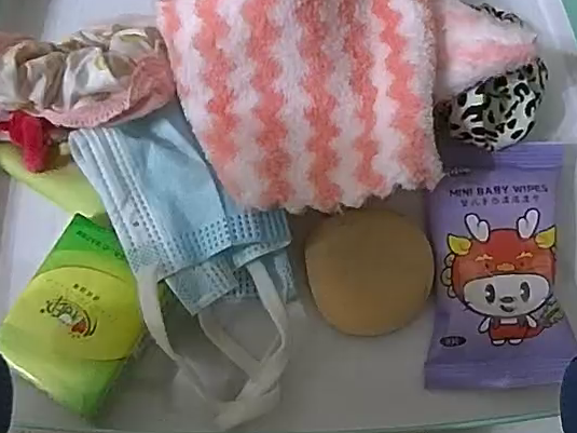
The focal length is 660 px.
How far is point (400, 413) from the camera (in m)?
0.232
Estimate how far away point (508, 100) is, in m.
0.264
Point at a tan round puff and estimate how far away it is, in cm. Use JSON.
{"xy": [370, 272], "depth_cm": 24.6}
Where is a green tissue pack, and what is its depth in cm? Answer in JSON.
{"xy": [69, 328], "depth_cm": 21.9}
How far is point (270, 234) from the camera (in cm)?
23.7
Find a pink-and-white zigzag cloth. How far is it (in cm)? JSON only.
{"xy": [312, 85], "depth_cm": 23.6}
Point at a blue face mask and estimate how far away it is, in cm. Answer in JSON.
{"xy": [192, 214], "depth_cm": 24.0}
